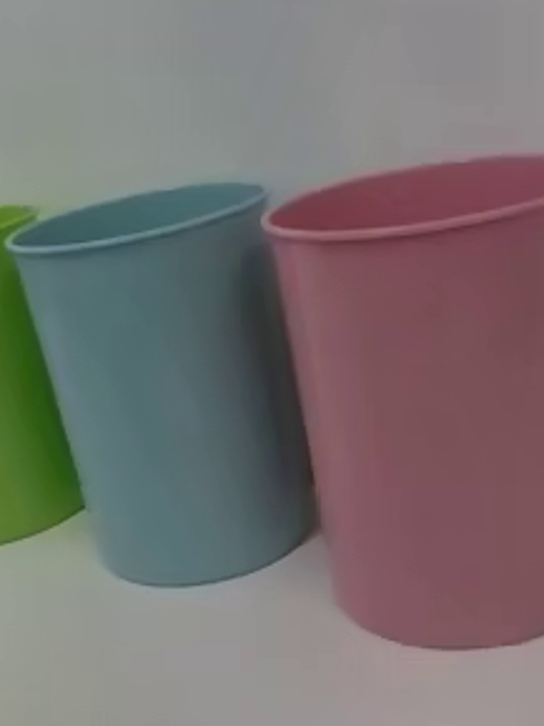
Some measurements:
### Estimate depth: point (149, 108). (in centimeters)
69.5 centimeters.

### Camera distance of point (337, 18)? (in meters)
0.607 meters.

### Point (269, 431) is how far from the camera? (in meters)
0.613 meters.

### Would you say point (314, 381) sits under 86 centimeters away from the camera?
Yes.

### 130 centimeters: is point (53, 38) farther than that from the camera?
No.

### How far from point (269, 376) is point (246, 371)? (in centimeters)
2.0 centimeters.

